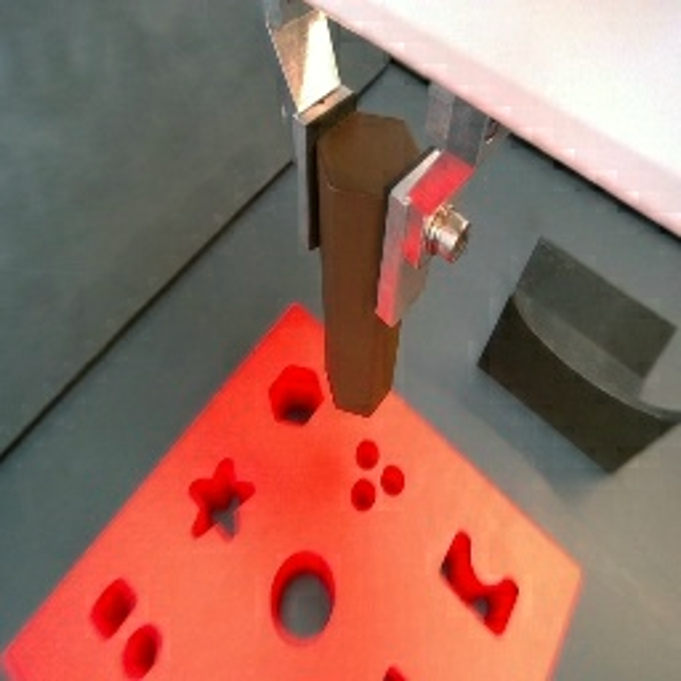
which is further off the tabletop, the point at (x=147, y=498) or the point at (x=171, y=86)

the point at (x=171, y=86)

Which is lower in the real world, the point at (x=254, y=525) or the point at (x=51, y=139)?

the point at (x=254, y=525)

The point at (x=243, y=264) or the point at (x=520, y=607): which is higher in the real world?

the point at (x=520, y=607)

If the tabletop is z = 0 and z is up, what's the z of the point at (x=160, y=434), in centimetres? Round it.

~0 centimeters

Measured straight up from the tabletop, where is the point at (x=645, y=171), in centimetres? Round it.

~26 centimeters

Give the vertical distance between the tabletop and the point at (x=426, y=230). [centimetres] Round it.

~22 centimeters

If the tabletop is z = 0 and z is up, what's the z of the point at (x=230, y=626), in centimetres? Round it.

~5 centimeters

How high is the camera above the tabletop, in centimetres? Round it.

~30 centimeters

